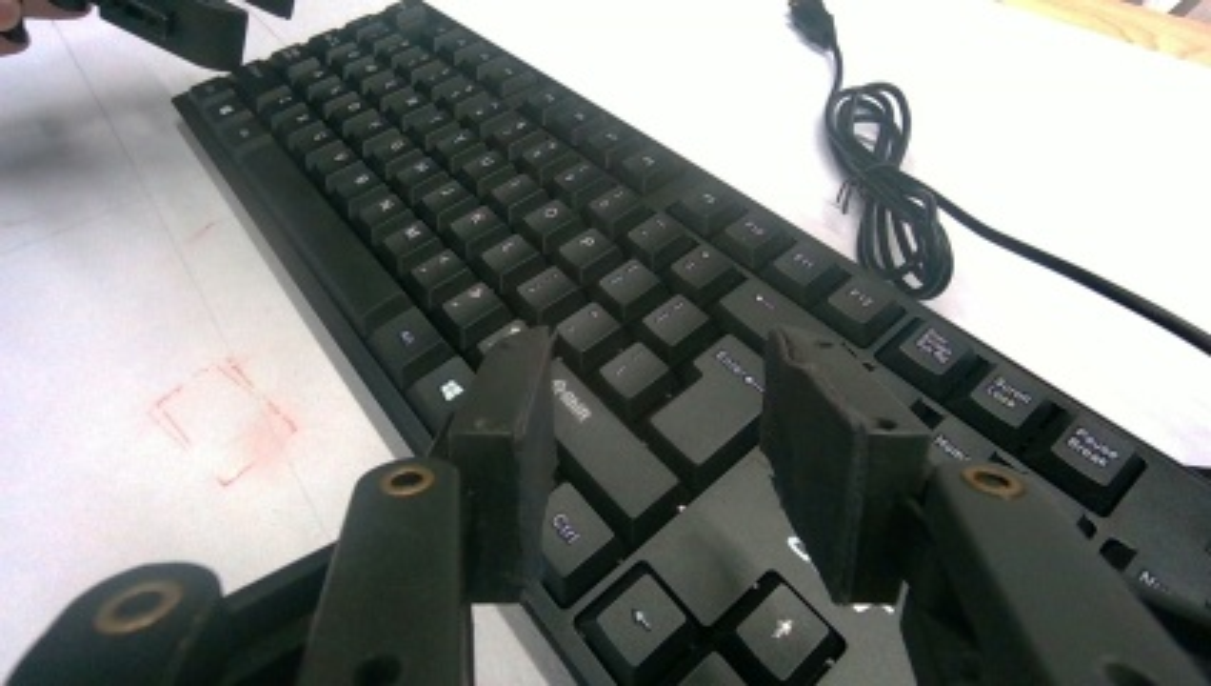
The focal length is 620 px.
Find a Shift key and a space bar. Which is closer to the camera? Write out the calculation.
Shift key: pixel (621, 475), depth ≈ 14.0 cm
Space bar: pixel (358, 284), depth ≈ 18.6 cm
Compare the depths: 14.0 < 18.6
Closer: Shift key
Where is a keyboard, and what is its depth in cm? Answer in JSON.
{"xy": [472, 212], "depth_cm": 20.0}
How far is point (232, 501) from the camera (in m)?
0.16
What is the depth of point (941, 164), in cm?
23.9
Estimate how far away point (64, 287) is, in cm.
22.0
